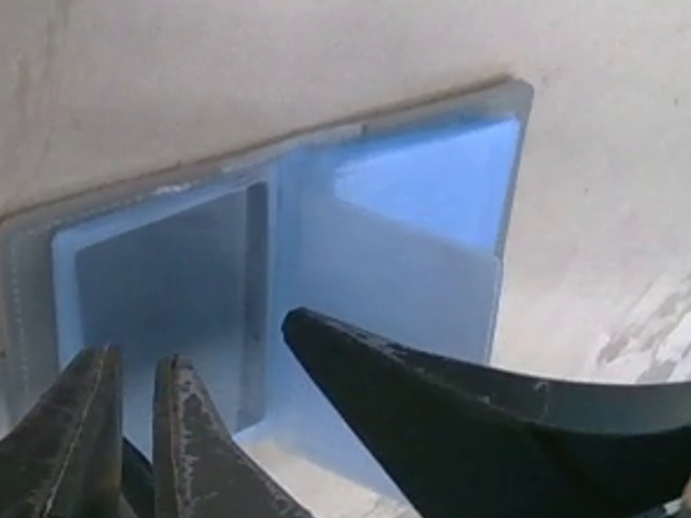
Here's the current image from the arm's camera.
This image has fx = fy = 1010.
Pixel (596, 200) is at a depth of 356 mm.
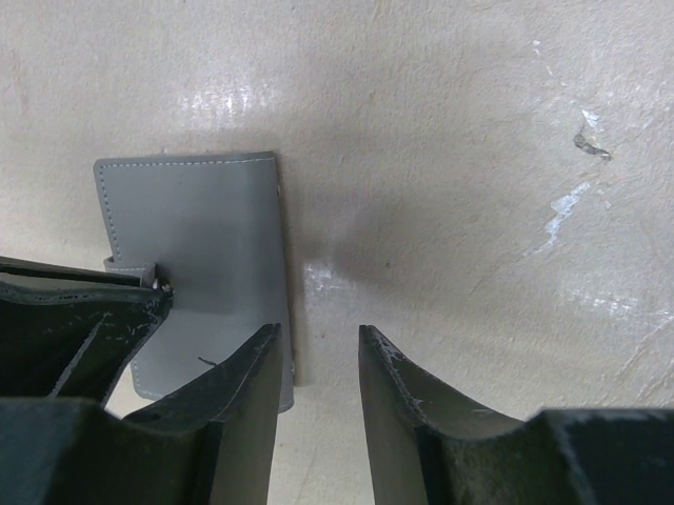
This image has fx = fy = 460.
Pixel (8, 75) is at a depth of 194 mm.
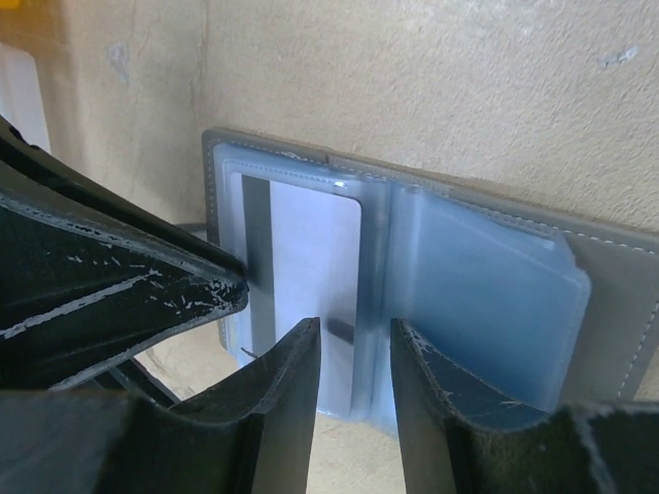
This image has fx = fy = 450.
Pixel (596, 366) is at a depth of 117 mm.
